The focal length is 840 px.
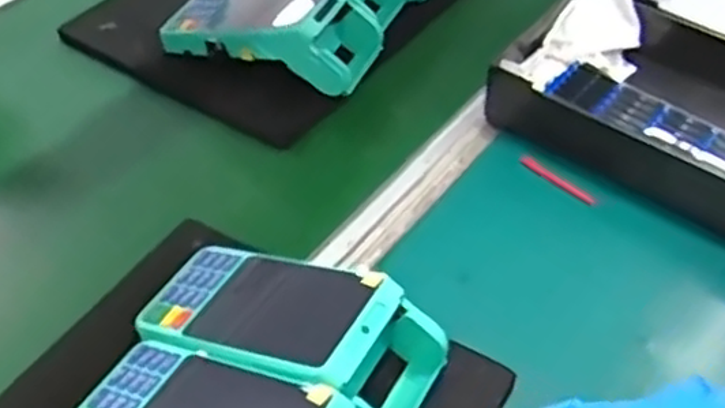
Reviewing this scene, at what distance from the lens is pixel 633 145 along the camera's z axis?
0.58 metres

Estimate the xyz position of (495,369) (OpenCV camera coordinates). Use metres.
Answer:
(0.079, 0.098, 0.499)

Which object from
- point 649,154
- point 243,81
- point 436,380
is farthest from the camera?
point 243,81

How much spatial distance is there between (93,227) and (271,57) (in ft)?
0.66

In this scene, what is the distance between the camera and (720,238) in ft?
1.90

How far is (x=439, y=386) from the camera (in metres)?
0.48

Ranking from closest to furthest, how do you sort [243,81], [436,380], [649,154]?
1. [436,380]
2. [649,154]
3. [243,81]

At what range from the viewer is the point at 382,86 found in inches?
27.19

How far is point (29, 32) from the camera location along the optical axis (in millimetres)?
769

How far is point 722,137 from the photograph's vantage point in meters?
0.60

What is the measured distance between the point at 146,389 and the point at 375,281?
0.442ft

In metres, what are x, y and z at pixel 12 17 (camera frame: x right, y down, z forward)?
(-0.306, -0.164, 0.763)

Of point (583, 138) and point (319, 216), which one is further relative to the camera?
point (319, 216)

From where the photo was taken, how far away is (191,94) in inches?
26.57

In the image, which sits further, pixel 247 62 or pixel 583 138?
pixel 247 62

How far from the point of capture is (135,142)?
66.5cm

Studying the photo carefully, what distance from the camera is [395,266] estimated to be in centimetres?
68.3

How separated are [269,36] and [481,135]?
0.598 ft

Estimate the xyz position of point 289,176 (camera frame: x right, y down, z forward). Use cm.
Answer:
(-5.6, -2.1, 65.9)

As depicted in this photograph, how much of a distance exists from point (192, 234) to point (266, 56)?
0.547 ft

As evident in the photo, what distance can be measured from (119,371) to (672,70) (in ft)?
1.61

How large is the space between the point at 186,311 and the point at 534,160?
0.28 m

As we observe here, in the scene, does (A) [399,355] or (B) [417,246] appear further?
(B) [417,246]
